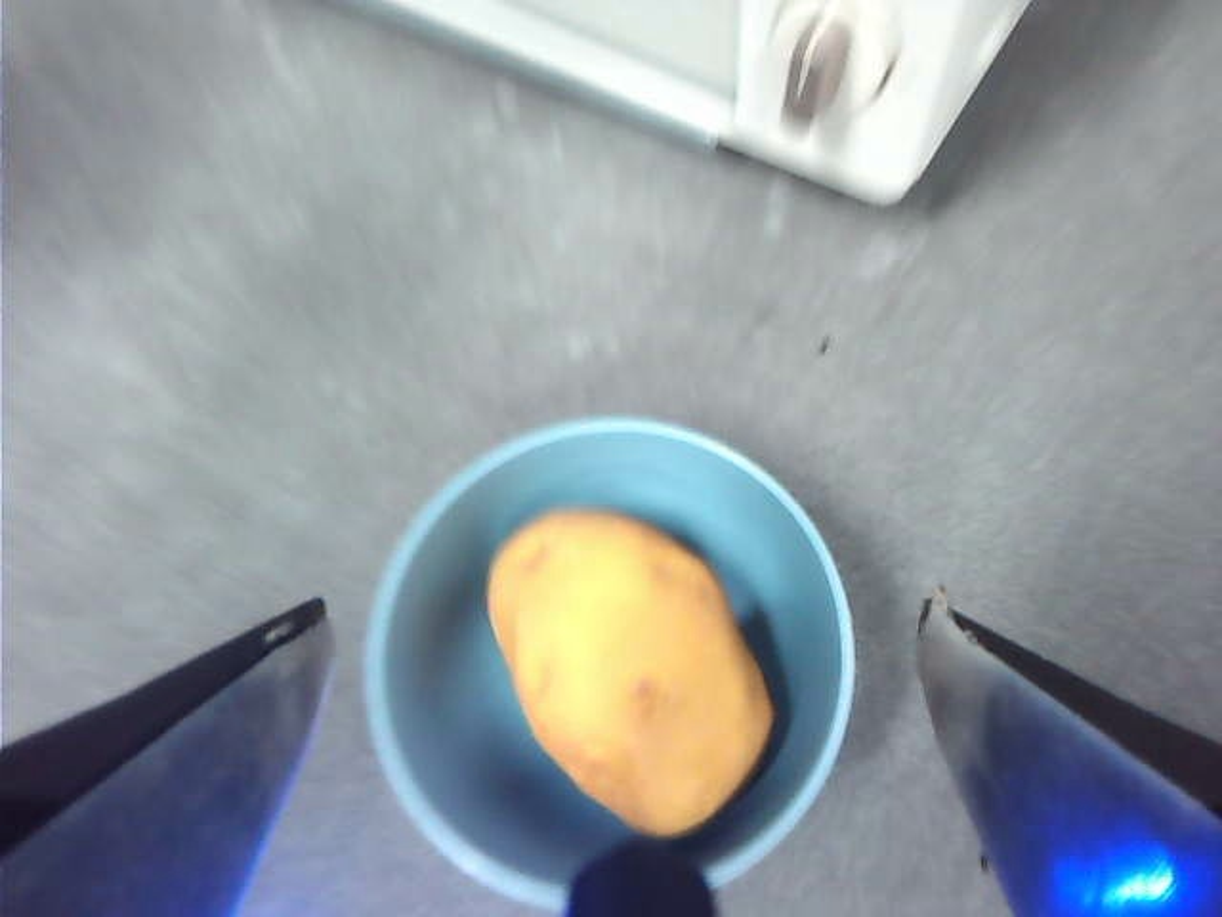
The orange-brown potato measures 6.0 centimetres across.
Tip to tip, the orange-brown potato measures about 9.1 centimetres.
Taking depth into account, the blue bowl near (x=430, y=660) and the orange-brown potato near (x=631, y=669) are 6.0 centimetres apart.
